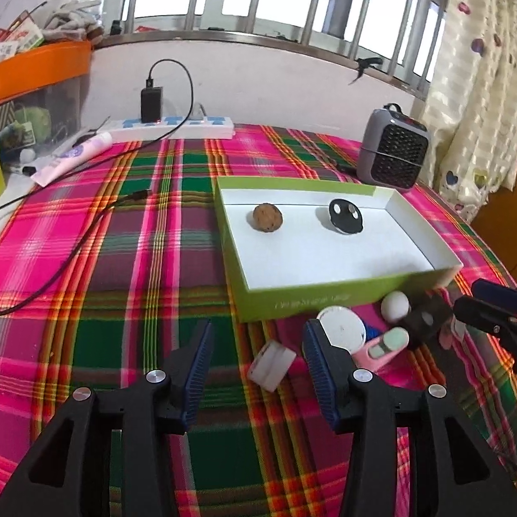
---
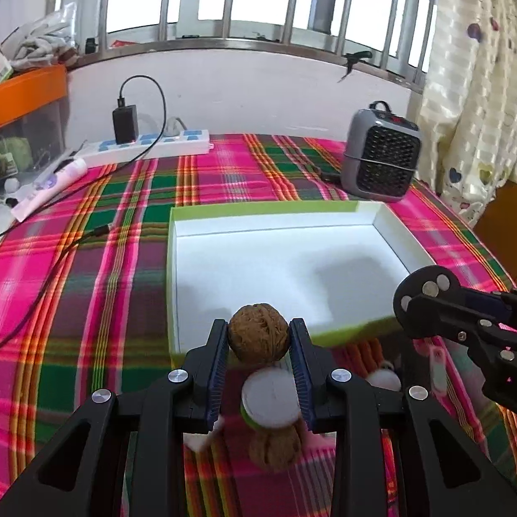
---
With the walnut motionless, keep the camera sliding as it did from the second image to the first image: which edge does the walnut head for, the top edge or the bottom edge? the top edge
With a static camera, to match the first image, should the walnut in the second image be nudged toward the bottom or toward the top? toward the top
